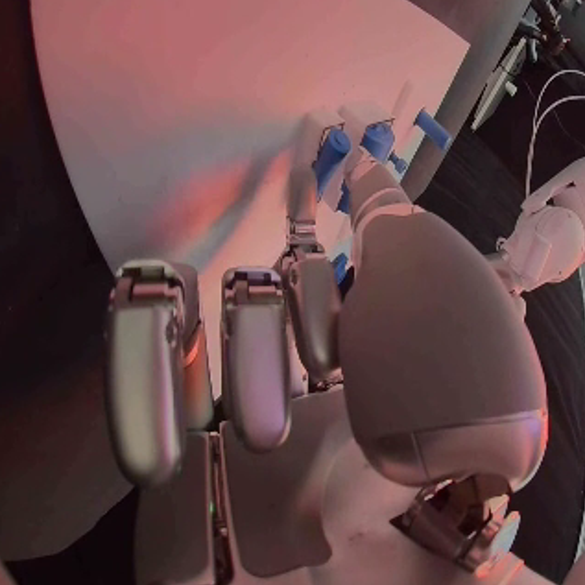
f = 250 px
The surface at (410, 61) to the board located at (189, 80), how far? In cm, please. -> 17.3
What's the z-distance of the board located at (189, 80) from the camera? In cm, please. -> 7.2
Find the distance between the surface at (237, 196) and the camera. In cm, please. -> 13.1
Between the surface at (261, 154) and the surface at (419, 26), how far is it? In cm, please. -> 14.5
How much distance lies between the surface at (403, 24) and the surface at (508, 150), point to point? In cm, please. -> 247.4
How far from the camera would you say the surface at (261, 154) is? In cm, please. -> 12.2
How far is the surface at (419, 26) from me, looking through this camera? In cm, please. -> 12.0
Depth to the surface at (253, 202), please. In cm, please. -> 14.4
